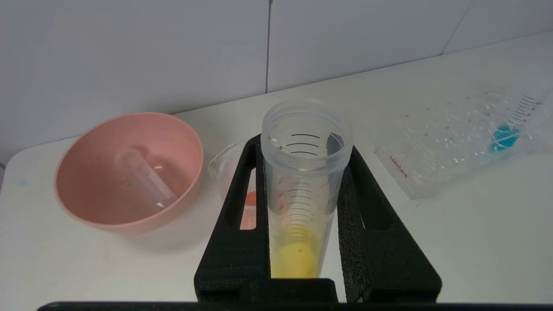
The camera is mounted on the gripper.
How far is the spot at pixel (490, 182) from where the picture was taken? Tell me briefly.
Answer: Roughly 39.9 centimetres from the viewpoint.
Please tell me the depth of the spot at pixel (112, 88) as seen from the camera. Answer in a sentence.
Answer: That's 37.1 centimetres.
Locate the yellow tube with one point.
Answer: (302, 190)
